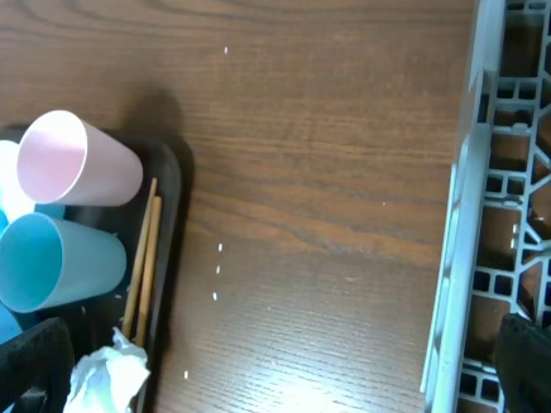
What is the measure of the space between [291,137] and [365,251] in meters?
0.116

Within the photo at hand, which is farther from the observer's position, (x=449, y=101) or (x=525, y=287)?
(x=449, y=101)

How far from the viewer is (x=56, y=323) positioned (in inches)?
3.44

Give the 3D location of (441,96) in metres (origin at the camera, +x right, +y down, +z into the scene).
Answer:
(0.129, -0.085, 0.312)

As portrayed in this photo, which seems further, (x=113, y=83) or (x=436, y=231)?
(x=113, y=83)

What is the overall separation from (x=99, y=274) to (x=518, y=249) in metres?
0.323

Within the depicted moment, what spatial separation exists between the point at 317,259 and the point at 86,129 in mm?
209

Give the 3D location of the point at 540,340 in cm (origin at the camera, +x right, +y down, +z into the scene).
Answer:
(5.1, 2.6, 7.8)

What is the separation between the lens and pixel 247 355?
33.7cm

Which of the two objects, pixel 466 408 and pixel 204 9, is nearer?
pixel 466 408

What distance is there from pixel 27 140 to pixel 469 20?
1.212ft

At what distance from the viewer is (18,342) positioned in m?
0.077

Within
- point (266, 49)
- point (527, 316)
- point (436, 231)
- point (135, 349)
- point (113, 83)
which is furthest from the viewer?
point (113, 83)

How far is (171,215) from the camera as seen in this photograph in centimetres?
37.4

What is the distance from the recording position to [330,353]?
0.314 m

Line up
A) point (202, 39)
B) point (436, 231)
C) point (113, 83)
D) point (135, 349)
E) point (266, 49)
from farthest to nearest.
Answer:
point (113, 83) → point (202, 39) → point (266, 49) → point (135, 349) → point (436, 231)

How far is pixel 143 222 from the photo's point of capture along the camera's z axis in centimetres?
38.5

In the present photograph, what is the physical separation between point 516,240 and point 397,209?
0.083 meters

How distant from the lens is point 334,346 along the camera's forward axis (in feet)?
1.028

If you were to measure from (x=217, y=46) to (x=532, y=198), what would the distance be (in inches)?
11.81

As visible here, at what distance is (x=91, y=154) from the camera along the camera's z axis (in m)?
0.322

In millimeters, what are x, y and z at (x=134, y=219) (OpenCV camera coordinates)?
(-133, 12, 393)

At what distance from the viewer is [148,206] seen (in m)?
0.385
